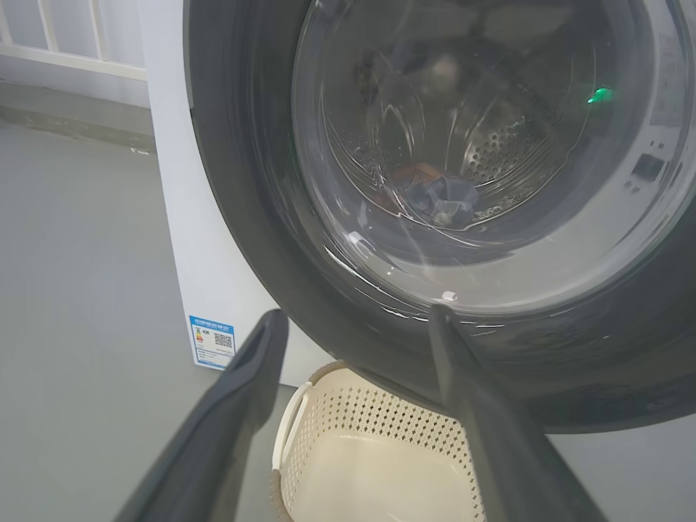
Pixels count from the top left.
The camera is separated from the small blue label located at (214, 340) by 20.9 inches.
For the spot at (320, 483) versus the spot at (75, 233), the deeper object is the spot at (75, 233).
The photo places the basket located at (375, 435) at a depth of 20.9 inches.
